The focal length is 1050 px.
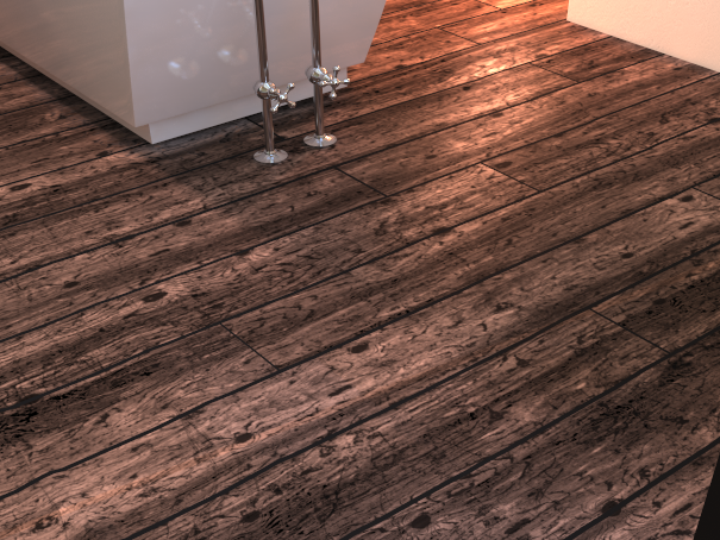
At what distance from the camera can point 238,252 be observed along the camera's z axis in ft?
7.63

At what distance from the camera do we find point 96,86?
274 centimetres

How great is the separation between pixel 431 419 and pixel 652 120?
1435mm

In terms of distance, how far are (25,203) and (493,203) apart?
1106 millimetres

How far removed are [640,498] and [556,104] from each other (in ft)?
5.22

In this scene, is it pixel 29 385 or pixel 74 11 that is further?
pixel 74 11

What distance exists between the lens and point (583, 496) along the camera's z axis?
1.67 meters

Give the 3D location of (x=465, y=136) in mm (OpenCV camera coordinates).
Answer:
(283, -355, 2831)

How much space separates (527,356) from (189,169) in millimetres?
1096

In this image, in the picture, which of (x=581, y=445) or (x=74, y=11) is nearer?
(x=581, y=445)

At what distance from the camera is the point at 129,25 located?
7.92ft

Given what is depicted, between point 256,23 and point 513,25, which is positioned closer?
point 256,23

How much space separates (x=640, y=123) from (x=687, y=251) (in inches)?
27.2

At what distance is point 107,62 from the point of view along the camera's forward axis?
2596 mm

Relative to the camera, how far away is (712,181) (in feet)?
8.50

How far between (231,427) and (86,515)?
293 mm

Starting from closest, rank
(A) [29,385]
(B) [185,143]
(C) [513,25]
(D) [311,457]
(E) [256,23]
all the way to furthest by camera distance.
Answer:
1. (D) [311,457]
2. (A) [29,385]
3. (E) [256,23]
4. (B) [185,143]
5. (C) [513,25]

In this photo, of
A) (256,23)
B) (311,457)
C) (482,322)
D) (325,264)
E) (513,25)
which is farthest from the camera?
(513,25)

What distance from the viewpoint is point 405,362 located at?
1975mm

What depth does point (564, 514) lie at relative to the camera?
1637mm

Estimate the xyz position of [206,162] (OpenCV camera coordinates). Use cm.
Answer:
(-39, -27, 271)

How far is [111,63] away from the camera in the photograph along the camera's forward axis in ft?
8.47

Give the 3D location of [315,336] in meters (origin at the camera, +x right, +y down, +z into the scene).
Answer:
(-0.09, 0.13, 2.05)
